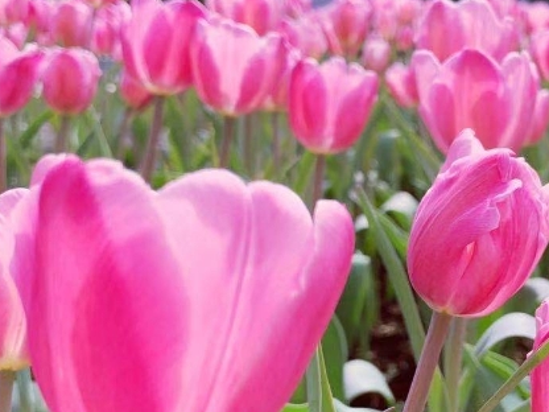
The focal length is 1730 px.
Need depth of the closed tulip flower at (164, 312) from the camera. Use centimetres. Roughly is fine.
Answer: I'd say 38 centimetres.
